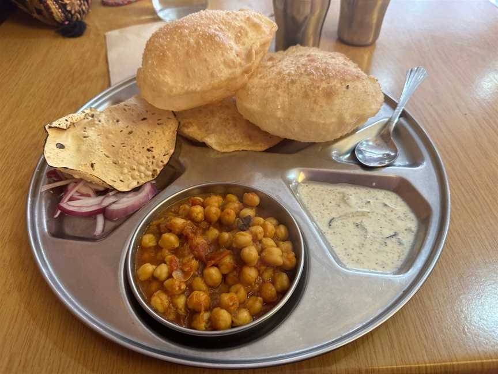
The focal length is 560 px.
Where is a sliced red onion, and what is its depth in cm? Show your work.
Location: (93, 201)
Opposite edges: (66, 204), (119, 199)
Size in the image = √((119 - 66)² + (204 - 199)²) = 53 px
Actual size ≈ 4.3 cm
Depth = focal length × actual size / size in the image = 560 × 4.3 / 53 = 45.4 cm
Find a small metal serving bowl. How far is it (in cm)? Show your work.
Location: (263, 209)
Opposite edges: (126, 271), (299, 229)
Size in the image = √((299 - 126)² + (271 - 229)²) = 178 px
Actual size ≈ 14.1 cm
Depth = focal length × actual size / size in the image = 560 × 14.1 / 178 = 44.4 cm
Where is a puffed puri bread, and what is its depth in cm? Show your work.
Location: (308, 95)
Opposite edges: (237, 94), (383, 96)
Size in the image = √((383 - 237)² + (96 - 94)²) = 146 px
Actual size ≈ 12.3 cm
Depth = focal length × actual size / size in the image = 560 × 12.3 / 146 = 47.2 cm
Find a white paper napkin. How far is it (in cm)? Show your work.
Location: (127, 49)
Opposite edges: (110, 85), (145, 23)
Size in the image = √((145 - 110)² + (85 - 23)²) = 71 px
Actual size ≈ 8.1 cm
Depth = focal length × actual size / size in the image = 560 × 8.1 / 71 = 63.9 cm
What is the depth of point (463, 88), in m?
0.58
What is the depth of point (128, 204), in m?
0.46
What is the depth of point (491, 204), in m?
0.47
